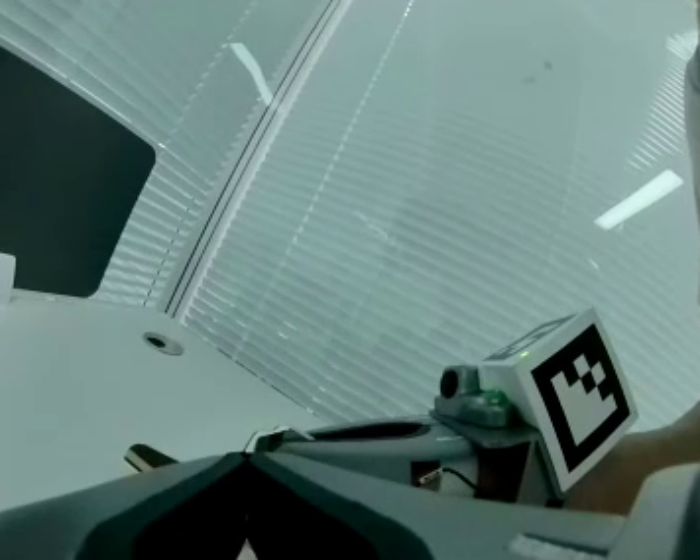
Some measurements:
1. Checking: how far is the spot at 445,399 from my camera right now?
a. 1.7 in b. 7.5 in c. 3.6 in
b.
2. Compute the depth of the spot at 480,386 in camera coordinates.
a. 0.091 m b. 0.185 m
b.
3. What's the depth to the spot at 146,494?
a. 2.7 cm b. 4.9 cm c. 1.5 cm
b.
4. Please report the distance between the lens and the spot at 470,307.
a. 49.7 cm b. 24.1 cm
a.
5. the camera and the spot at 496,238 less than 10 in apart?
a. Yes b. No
b.
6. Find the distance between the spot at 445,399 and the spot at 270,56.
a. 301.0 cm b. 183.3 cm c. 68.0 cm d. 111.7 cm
c.
